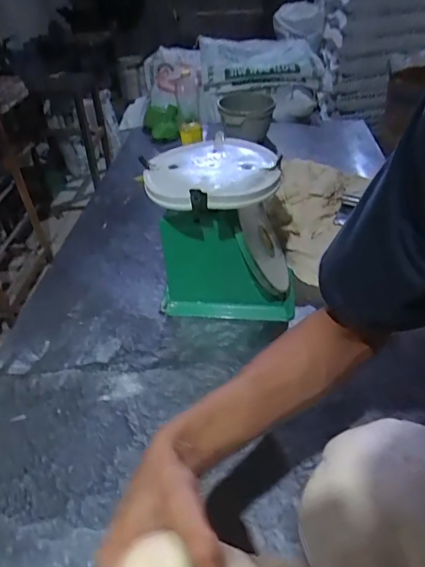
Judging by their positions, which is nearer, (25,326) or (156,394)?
(156,394)

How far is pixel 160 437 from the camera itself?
33.8cm

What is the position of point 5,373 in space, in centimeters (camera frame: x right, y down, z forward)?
(-36.6, 15.9, 75.8)

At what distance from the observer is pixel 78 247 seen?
1.039m

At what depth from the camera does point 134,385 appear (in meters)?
0.723

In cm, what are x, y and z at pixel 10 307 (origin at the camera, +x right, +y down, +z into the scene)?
(-95.1, 11.4, 201.5)

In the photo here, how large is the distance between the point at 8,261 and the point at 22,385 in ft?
5.674

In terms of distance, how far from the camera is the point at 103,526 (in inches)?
21.90

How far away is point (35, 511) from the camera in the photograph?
0.574 meters

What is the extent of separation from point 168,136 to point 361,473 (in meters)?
1.431

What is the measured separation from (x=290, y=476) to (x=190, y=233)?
420mm

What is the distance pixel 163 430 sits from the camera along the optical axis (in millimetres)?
344

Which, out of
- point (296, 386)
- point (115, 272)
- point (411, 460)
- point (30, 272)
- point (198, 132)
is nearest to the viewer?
point (296, 386)

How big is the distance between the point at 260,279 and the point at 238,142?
0.880 ft

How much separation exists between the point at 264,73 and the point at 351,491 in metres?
1.588

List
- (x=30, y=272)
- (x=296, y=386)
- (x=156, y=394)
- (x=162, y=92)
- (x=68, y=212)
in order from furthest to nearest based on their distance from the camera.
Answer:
(x=68, y=212) > (x=30, y=272) > (x=162, y=92) > (x=156, y=394) > (x=296, y=386)

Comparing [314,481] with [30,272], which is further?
[30,272]

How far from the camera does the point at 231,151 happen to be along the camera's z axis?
0.779 meters

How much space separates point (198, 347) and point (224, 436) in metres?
0.409

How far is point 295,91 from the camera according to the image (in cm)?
165.1

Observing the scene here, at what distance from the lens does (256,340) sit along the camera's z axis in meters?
0.787

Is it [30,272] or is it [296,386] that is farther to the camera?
[30,272]

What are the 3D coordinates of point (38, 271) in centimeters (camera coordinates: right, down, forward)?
(-89.8, -6.1, 221.7)
